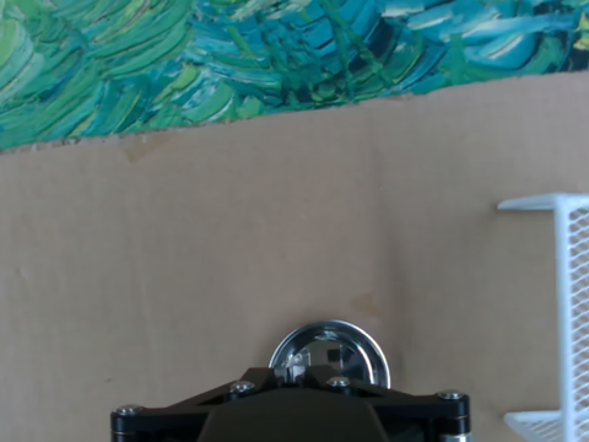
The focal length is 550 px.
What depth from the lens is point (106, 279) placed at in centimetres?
27.1

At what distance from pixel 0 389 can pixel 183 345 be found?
3.52 inches

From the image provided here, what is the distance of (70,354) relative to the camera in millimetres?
269

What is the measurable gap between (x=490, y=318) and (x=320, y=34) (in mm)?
166

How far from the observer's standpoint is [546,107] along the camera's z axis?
0.283 metres

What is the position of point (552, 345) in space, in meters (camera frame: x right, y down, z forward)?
(0.130, 0.063, 0.278)

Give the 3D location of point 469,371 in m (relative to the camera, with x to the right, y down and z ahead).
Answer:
(0.087, 0.075, 0.276)

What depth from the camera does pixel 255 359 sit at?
0.892 feet

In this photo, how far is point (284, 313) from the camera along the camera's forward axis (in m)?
0.273

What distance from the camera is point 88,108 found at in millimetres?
276

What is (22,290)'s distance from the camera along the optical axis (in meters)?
0.269

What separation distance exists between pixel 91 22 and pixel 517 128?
22.0cm

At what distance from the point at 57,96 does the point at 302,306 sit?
0.159 meters

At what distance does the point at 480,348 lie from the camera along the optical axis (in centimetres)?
27.7

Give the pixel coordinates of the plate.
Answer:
(329, 357)
